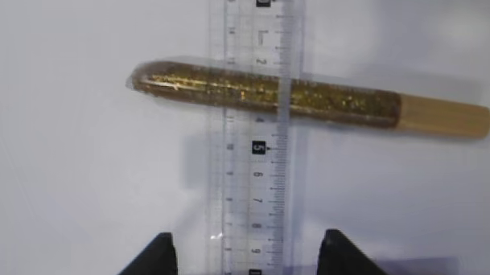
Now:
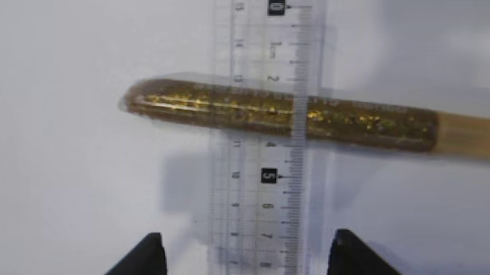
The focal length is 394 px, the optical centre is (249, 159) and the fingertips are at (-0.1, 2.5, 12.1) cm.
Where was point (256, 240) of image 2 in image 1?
[248, 204]
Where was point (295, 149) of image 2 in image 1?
[281, 124]
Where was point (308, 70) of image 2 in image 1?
[291, 55]
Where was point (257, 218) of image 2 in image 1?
[249, 185]
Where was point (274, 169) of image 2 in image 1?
[263, 141]
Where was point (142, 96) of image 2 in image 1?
[146, 75]
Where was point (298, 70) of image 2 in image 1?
[283, 55]
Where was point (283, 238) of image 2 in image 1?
[271, 202]
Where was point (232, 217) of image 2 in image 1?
[227, 184]
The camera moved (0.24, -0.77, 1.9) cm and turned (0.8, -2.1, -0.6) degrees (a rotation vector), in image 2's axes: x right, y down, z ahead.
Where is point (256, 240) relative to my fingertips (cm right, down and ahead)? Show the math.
In image 1: (248, 204)
Lens distortion: small
Corrected for the turn = (248, 204) rotated by (-0.8, 2.1, 0.6) degrees = (262, 210)
Shift in y = 210 - 240 = -30 px
Pixels from centre = 210 - 159 = 51 px
Depth = (focal length * move down - pixels from centre * move ahead) / shift = (394 * (-0.77) - 51 * 1.9) / (-30) = (-303.38 - 96.9) / (-30) = -400.28 / (-30) = 13.3 cm
Right of the camera = (x - centre x) * depth / focal length = (256 - 249) * 13.3 / 394 = 0.2 cm
Down from the camera = (y - centre y) * depth / focal length = (240 - 159) * 13.3 / 394 = 2.7 cm
Offset = (right, down, depth) - fingertips = (0.2, 2.7, 13.3) - (-0.1, 2.5, 12.1) = (0.3, 0.2, 1.2) cm
Would the fingertips close on that exact spot? maybe
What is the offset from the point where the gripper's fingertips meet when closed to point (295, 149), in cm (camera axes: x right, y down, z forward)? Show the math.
In image 1: (281, 124)
Lens distortion: small
Corrected for the turn = (281, 124) rotated by (-0.8, 2.1, 0.6) degrees = (296, 130)
Shift in y = 130 - 149 = -19 px
Pixels from centre = 130 - 159 = -29 px
Depth = (focal length * move down - pixels from centre * move ahead) / shift = (394 * (-0.77) - (-29) * 1.9) / (-19) = (-303.38 - (-55.1)) / (-19) = -248.28 / (-19) = 13.1 cm
Right of the camera = (x - centre x) * depth / focal length = (295 - 249) * 13.1 / 394 = 1.5 cm
Down from the camera = (y - centre y) * depth / focal length = (149 - 159) * 13.1 / 394 = -0.3 cm
Offset = (right, down, depth) - fingertips = (1.5, -0.3, 13.1) - (-0.1, 2.5, 12.1) = (1.6, -2.8, 1.0) cm
Would the fingertips close on that exact spot? no
